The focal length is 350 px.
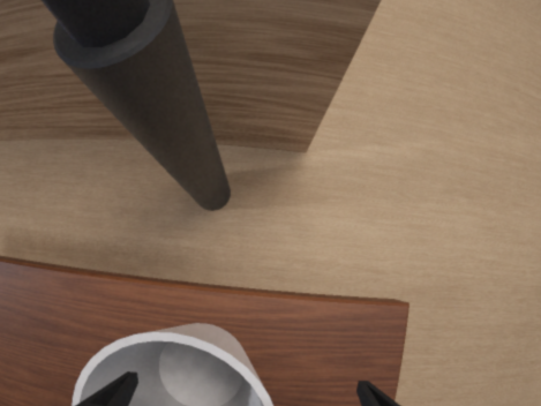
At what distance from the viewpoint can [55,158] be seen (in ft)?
2.79

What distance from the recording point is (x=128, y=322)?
187mm

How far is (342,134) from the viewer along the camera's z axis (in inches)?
35.43

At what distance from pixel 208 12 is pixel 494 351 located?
1.09 meters

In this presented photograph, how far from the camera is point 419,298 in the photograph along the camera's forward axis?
0.84 meters

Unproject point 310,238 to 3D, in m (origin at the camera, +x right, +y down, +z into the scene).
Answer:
(0.099, 0.086, 0.851)

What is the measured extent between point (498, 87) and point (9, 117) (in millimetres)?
1439

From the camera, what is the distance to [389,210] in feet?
2.87

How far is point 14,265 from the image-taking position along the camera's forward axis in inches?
7.39

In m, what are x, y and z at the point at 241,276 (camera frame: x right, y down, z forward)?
(-0.069, 0.176, 0.828)

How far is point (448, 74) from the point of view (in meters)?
0.96

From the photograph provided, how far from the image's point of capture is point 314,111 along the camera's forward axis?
635 mm

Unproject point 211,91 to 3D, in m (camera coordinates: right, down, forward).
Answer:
(-0.101, -0.196, 0.587)

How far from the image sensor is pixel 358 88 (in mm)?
926

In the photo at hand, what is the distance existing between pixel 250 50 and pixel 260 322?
15.11 inches
